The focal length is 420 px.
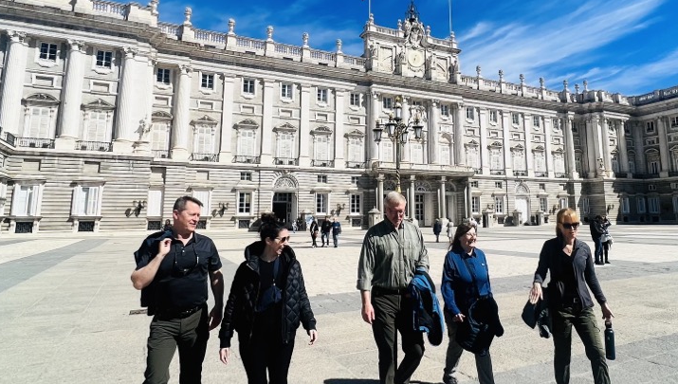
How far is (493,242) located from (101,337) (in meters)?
18.8

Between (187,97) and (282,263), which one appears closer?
(282,263)

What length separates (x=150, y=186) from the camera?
31.1 metres

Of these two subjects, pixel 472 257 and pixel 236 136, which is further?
pixel 236 136

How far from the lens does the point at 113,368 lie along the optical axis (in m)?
4.40

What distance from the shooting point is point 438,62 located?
41571mm

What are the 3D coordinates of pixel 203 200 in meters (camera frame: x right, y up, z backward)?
(-9.58, -0.65, -32.31)

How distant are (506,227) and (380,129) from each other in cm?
2929

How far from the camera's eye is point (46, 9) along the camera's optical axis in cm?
2978

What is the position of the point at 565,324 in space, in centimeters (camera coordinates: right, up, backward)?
(182, -106, -308)

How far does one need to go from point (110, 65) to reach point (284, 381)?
110ft

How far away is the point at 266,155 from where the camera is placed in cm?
3444

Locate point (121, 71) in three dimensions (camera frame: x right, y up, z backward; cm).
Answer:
(-1440, 819, -3099)

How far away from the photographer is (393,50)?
39878 mm

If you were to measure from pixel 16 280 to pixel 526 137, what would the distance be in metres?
44.4

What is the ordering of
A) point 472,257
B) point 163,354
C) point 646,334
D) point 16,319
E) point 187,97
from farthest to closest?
point 187,97 → point 16,319 → point 646,334 → point 472,257 → point 163,354

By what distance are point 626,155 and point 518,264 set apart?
1760 inches

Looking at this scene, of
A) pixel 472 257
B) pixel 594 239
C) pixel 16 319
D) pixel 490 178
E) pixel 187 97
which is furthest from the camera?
pixel 490 178

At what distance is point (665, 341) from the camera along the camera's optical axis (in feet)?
14.1

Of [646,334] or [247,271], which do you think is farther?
[646,334]

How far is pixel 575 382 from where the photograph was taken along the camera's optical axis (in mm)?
3511

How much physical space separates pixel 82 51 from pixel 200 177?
10.9 m

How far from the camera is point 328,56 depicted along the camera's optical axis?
38.0m
